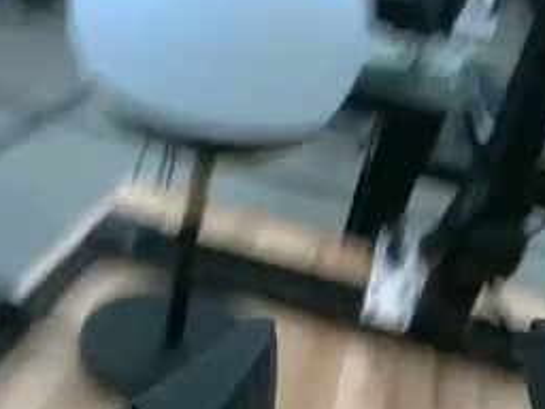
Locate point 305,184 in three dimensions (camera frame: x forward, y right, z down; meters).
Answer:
(2.812, 0.141, -0.080)

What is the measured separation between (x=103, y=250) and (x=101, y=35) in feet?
1.069

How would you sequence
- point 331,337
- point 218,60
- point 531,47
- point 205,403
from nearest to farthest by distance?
point 205,403, point 218,60, point 531,47, point 331,337

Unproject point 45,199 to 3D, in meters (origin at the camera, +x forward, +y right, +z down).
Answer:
(2.386, -0.747, -0.015)

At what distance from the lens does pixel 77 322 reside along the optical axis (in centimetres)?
62.7

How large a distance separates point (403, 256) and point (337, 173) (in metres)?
2.173

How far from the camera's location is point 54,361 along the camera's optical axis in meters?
0.583

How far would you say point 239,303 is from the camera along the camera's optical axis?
2.289 feet

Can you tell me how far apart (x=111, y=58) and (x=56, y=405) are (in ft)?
0.889

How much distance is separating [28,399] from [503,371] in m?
0.443

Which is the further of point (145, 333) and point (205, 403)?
point (145, 333)

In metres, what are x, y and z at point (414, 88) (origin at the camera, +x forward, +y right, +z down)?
(1.011, 0.211, -0.171)

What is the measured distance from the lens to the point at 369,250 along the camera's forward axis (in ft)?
2.725

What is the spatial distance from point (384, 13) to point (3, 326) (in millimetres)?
819

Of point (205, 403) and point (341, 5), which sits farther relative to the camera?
point (341, 5)

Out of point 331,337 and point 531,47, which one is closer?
point 531,47

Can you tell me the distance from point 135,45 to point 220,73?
5.4 cm

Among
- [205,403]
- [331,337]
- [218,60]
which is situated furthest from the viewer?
[331,337]

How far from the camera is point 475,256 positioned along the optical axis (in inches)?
24.84

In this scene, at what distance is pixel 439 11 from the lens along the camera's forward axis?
1.070m

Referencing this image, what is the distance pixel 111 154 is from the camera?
109.17 inches

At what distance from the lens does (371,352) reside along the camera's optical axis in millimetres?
670

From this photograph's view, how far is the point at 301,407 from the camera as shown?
58.6cm
